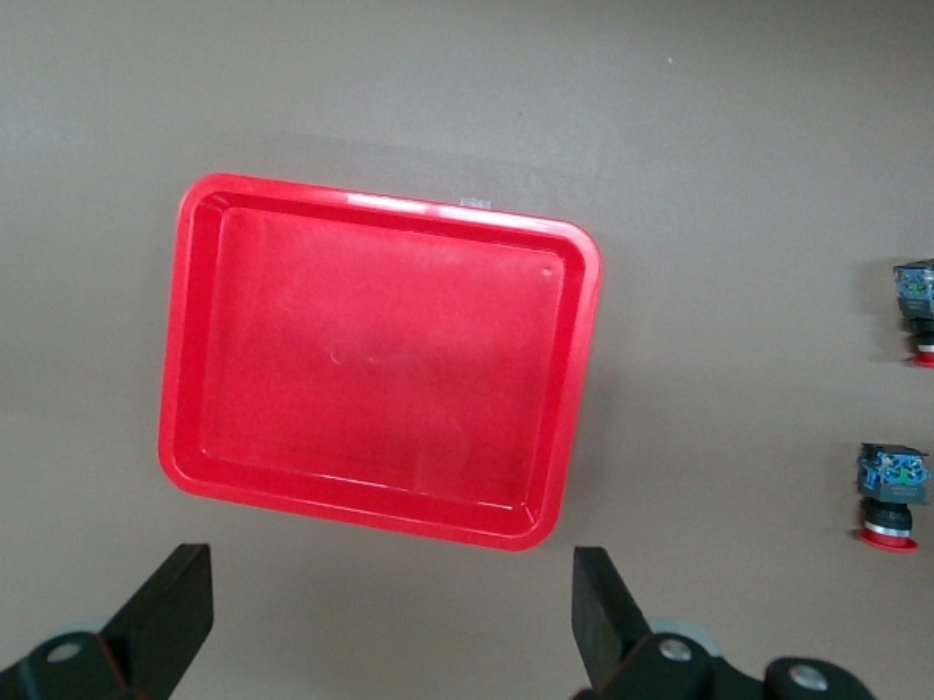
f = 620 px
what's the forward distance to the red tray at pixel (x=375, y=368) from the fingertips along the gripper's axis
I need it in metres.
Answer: 0.347 m
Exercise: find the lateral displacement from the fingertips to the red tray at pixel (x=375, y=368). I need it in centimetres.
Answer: left 3.7 cm
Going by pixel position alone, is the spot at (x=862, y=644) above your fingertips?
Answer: no
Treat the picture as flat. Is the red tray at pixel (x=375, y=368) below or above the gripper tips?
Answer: above
